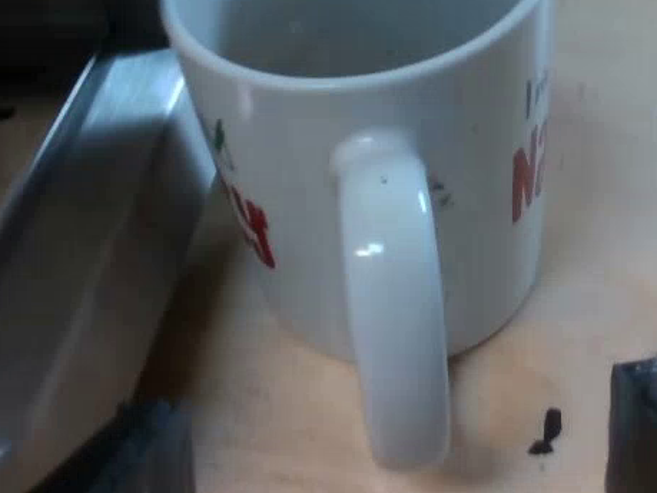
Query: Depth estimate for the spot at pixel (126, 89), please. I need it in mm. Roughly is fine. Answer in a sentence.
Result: The spot at pixel (126, 89) lies at roughly 233 millimetres from the camera.
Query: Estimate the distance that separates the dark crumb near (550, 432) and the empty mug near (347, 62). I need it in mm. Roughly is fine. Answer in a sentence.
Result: The estimated distance from the empty mug near (347, 62) to the dark crumb near (550, 432) is 111 millimetres.
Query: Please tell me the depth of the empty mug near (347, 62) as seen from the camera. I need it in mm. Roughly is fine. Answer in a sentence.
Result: Measured from the camera, the empty mug near (347, 62) is 239 millimetres away.
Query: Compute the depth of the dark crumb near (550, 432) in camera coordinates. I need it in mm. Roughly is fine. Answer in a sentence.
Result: The camera is separated from the dark crumb near (550, 432) by 209 millimetres.
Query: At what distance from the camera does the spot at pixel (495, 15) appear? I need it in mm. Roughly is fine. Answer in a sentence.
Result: From the viewpoint of this photo, the spot at pixel (495, 15) is 204 millimetres away.
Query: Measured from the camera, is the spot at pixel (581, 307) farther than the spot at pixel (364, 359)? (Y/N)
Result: Y
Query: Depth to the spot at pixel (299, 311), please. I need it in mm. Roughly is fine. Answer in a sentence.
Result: Seen from the camera, the spot at pixel (299, 311) lies at a depth of 223 millimetres.
